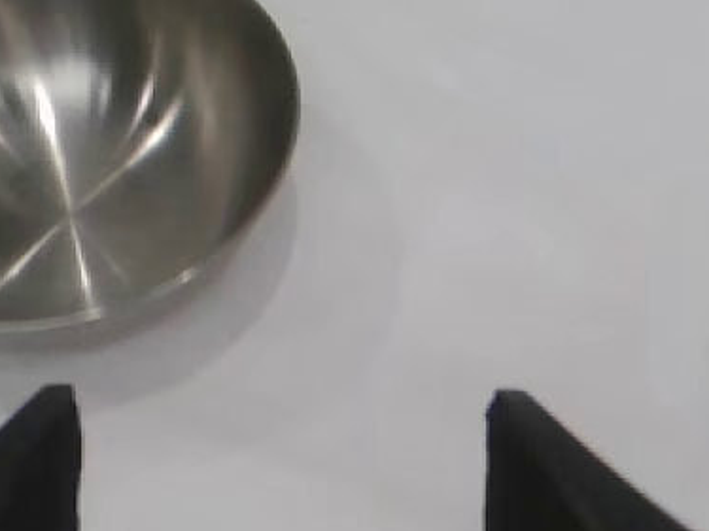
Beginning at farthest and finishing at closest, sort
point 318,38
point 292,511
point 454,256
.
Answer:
1. point 318,38
2. point 454,256
3. point 292,511

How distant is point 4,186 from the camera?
351mm

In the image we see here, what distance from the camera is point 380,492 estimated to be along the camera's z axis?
0.304 metres

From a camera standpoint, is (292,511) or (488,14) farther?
(488,14)

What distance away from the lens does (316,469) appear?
1.005 ft

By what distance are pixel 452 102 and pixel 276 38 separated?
0.091 meters

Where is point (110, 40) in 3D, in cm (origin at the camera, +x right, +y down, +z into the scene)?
(-9.5, -8.7, 36.7)

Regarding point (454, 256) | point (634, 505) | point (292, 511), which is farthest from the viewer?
point (454, 256)

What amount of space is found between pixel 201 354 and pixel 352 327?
52 mm

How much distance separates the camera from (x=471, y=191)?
36.7 centimetres

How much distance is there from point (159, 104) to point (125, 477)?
144mm

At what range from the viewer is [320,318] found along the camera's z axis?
0.335m

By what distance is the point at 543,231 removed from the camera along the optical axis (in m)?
0.360

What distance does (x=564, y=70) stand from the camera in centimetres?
40.4

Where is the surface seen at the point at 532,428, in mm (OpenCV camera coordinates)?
(20, 18, 112)

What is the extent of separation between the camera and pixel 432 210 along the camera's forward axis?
362 mm

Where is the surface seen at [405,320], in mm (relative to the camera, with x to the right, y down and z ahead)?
(17, 19, 336)

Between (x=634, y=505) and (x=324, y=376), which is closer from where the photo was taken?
(x=634, y=505)

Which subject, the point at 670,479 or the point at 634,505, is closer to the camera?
the point at 634,505

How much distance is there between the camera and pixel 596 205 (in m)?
0.368

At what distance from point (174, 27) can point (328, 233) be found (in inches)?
3.88

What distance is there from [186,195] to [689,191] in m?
0.188
